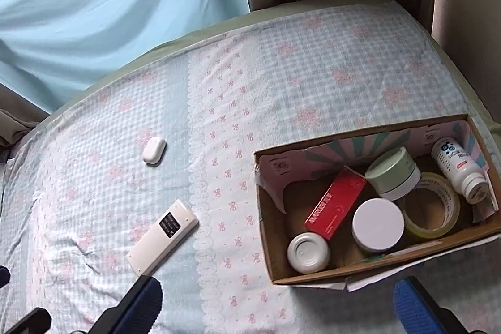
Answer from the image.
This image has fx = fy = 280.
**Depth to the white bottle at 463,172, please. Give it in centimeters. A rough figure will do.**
29 cm, roughly.

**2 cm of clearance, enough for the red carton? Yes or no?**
No.

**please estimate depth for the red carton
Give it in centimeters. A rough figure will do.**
That's 37 cm.

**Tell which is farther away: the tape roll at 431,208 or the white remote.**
Probably the white remote.

